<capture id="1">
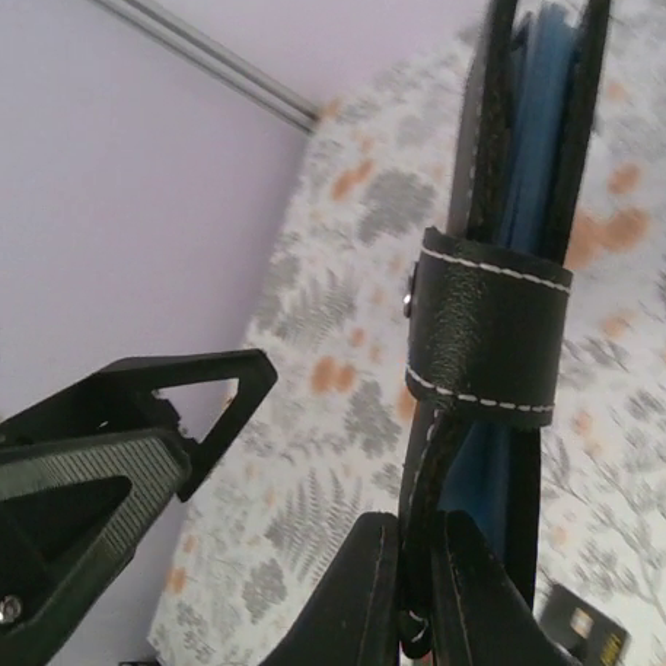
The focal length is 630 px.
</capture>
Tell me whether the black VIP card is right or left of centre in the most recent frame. right
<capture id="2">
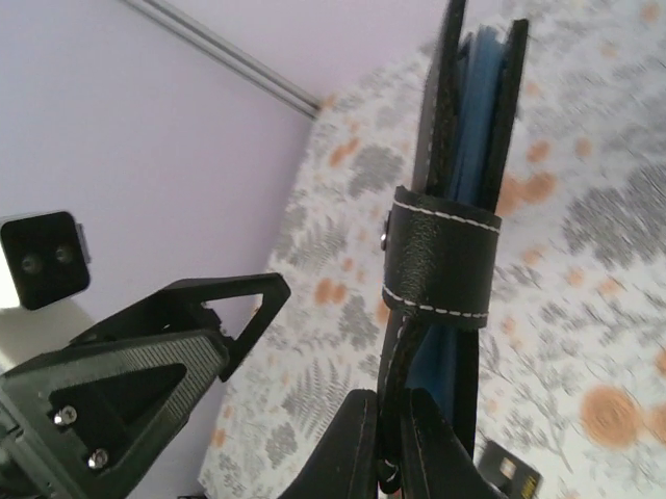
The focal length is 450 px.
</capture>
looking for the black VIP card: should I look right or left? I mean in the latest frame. right
